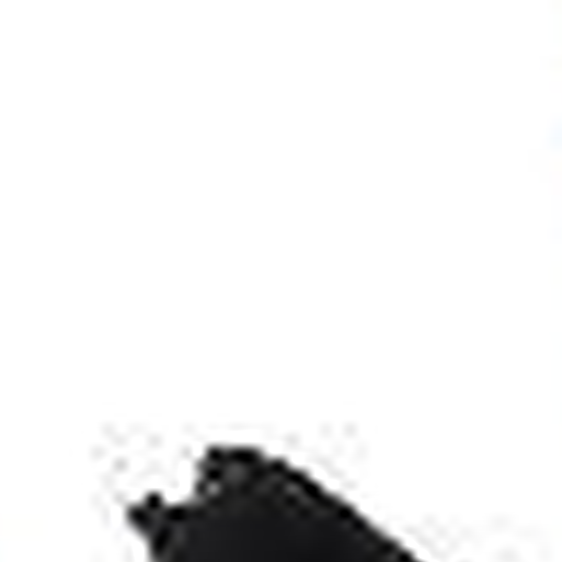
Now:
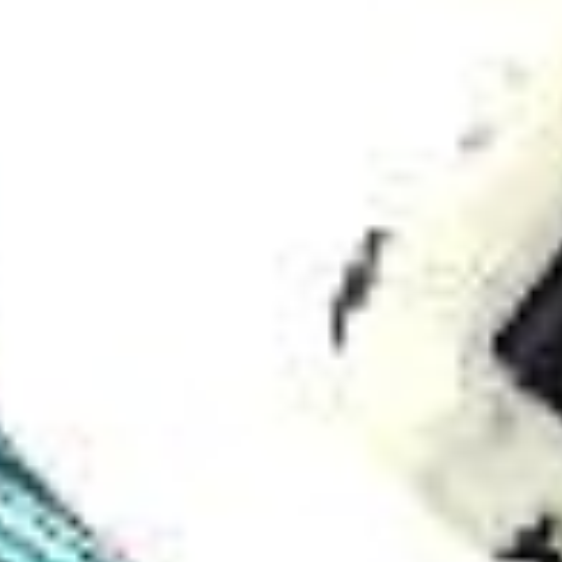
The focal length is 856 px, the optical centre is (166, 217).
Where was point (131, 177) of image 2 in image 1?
out of view
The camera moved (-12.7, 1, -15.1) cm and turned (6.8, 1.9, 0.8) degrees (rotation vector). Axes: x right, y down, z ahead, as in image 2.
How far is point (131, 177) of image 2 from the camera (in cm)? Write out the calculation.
Match in image 1: out of view, so can't triangulate
Depth ≈ 45.8 cm
